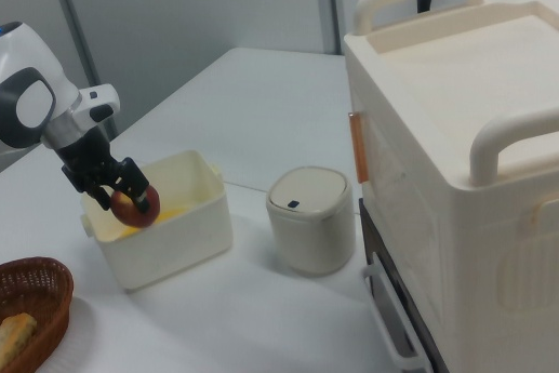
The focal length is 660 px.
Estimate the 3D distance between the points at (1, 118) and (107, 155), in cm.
21.0
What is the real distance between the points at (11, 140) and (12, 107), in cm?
4.2
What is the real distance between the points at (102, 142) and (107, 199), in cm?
14.6
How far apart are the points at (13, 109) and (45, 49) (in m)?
0.123
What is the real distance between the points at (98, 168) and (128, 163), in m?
0.050
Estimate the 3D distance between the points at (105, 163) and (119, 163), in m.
0.022
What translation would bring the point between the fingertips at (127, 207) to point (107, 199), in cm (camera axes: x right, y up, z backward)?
-3.5, 1.2, -2.0
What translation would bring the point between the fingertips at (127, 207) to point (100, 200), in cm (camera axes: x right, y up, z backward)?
-4.6, 1.0, -0.7
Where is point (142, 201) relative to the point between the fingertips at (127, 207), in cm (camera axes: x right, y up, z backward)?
3.0, 1.1, 4.8
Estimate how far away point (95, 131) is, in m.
0.975
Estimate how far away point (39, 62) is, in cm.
88.3
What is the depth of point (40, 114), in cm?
85.4
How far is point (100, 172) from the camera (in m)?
1.009
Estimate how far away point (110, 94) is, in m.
0.952
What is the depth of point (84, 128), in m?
0.944
